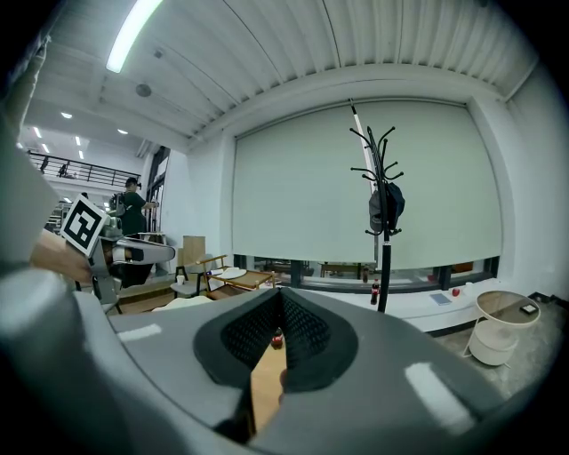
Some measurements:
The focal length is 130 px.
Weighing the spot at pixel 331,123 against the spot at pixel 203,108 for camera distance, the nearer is the spot at pixel 331,123.
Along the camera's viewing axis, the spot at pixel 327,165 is 1.31 m out.
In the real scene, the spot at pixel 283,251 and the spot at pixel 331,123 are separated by 1.56 m, point to point.
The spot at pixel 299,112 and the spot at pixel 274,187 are 1.05 m apart.
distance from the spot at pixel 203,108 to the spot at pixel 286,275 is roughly 2.66 m
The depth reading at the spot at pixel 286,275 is 1.62 m.
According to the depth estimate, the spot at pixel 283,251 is 1.48 m from the camera.
